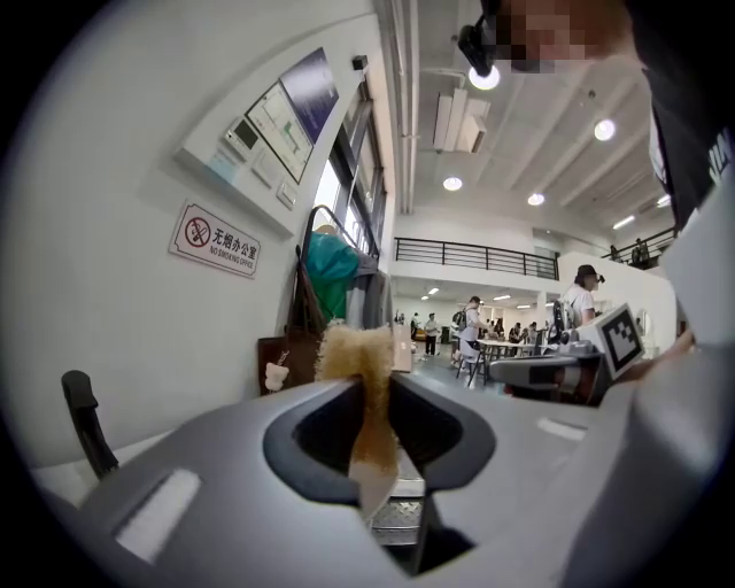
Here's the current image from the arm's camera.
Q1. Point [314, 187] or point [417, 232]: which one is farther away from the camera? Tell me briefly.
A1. I think point [417, 232].

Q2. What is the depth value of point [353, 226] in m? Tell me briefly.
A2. The camera is 2.29 metres from point [353, 226].

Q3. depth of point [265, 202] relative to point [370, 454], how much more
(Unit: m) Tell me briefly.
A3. 0.32 metres farther.

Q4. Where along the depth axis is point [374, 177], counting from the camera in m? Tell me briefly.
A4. The depth is 3.45 metres.

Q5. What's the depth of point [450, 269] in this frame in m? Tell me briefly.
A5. About 4.57 metres from the camera.

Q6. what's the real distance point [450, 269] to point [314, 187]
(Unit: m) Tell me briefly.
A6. Roughly 4.68 metres in a straight line.

